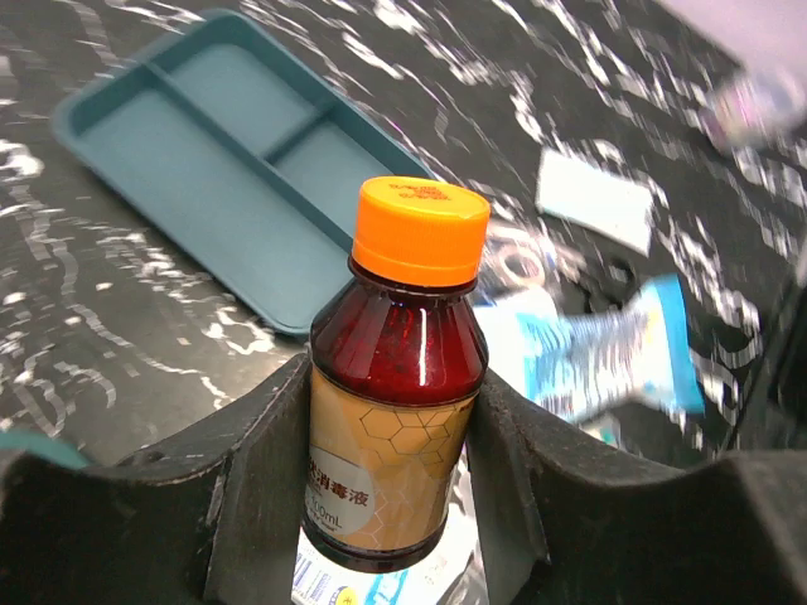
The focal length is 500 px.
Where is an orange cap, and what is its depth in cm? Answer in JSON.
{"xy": [421, 227], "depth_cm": 9.6}
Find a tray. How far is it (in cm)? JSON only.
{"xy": [217, 132], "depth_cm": 34.2}
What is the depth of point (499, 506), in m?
0.10
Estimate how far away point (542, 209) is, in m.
0.39
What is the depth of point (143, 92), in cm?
34.5
